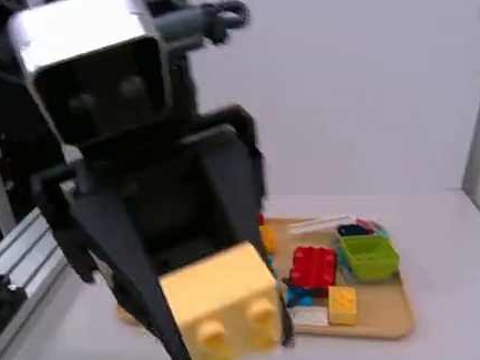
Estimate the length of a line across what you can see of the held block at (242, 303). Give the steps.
Physical size ≈ 3.1 cm
Endpoints: (180, 330), (278, 288)
Size in pixels = √((278 - 180)² + (330 - 288)²) = 107 px
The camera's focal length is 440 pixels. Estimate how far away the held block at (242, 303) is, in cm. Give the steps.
Depth = focal length · physical size / size in pixels = 440 · 3.1 / 107 = 12.7 cm
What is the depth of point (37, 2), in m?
0.77
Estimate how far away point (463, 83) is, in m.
0.74
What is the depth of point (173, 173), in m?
0.18
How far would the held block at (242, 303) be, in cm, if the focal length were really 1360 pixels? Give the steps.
Depth = focal length · physical size / size in pixels = 1360 · 3.1 / 107 = 39.4 cm
